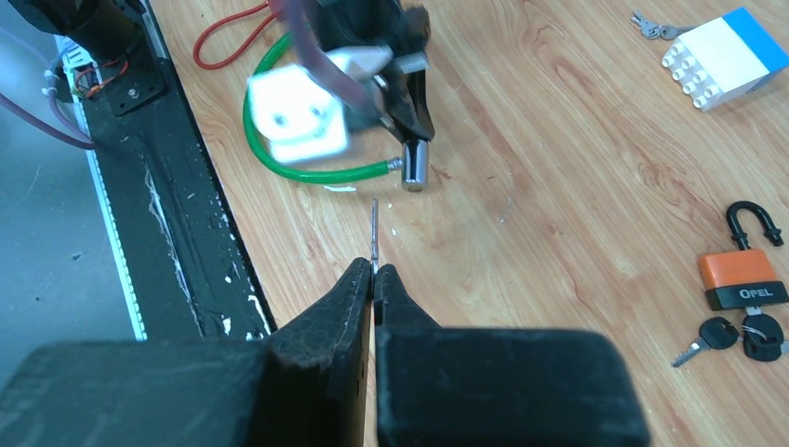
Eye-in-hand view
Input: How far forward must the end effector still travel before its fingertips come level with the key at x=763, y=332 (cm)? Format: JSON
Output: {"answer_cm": 4.1}
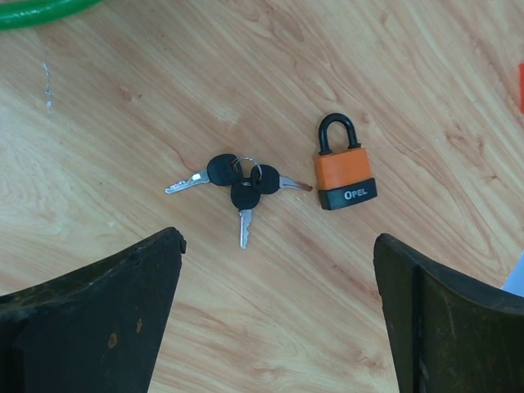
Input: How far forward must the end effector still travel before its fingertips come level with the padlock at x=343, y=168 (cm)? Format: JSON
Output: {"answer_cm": 10.8}
